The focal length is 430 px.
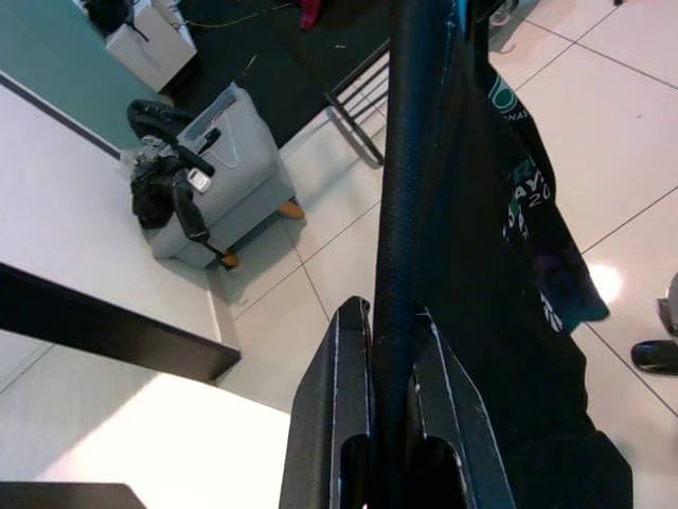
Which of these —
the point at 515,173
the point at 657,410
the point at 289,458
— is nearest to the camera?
the point at 289,458

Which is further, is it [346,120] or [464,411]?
[346,120]

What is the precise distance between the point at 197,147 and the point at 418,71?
1.46m

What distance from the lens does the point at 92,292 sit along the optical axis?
1054mm

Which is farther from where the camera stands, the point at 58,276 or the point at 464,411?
the point at 58,276

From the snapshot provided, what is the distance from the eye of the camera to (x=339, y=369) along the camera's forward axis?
0.08 metres

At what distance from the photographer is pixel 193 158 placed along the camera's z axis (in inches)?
53.98

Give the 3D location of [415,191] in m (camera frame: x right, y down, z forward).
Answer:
(0.014, -0.011, 0.079)

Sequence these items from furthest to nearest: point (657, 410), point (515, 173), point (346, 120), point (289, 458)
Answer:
point (346, 120) > point (657, 410) > point (515, 173) > point (289, 458)

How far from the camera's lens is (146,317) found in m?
1.14

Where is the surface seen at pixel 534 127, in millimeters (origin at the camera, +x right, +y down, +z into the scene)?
(193, -126, 427)

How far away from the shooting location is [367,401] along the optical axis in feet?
0.23

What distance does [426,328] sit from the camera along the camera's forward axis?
0.09 m

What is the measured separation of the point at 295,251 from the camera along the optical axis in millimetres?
1438

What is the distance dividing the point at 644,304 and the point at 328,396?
1.06 metres

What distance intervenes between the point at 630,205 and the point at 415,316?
113.7cm

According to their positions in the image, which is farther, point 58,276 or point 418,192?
point 58,276

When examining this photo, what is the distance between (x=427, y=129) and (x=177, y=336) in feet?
4.05

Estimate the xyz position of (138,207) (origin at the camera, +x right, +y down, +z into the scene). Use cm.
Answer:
(-60.5, -13.7, 127.7)

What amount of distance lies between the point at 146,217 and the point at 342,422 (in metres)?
1.37

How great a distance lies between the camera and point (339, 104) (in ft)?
4.91

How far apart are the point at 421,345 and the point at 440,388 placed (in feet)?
0.04

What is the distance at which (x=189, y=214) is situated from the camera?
1.27 meters
